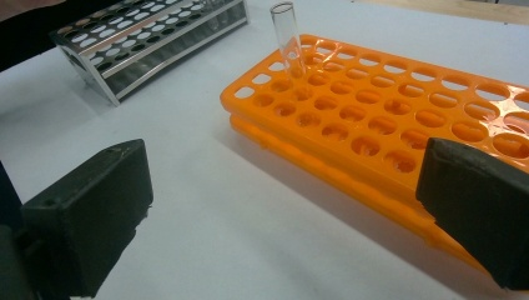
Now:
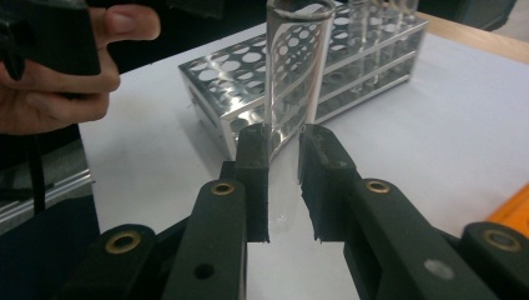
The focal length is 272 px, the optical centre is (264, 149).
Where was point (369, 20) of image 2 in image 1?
out of view
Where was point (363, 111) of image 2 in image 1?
[215, 48]
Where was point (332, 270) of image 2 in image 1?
[181, 138]
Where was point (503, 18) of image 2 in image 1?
out of view
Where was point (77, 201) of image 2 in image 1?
out of view
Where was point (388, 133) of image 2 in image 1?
[230, 56]
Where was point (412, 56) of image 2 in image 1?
[242, 1]
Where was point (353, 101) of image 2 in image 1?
[206, 39]
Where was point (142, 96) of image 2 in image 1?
[36, 78]
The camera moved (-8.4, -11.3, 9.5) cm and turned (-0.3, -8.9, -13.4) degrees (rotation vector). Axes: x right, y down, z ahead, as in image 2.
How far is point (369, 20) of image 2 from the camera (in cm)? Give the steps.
Match in image 1: out of view, so can't triangulate
Depth by eye ~ 27.4 cm
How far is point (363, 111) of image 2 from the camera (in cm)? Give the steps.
Match in image 1: (215, 48)
Lens distortion: small
With the camera's turn undone = (215, 48) rotated by (0.3, 8.9, 13.4) degrees = (282, 44)
Shift in x = 282 - 363 = -81 px
Pixels from centre = 282 - 264 = 18 px
Depth = (focal length * move right - pixels from centre * move ahead) / shift = (272 * (-8.4) - 18 * 9.5) / (-81) = (-2284.8 - 171) / (-81) = -2455.8 / (-81) = 30.3 cm
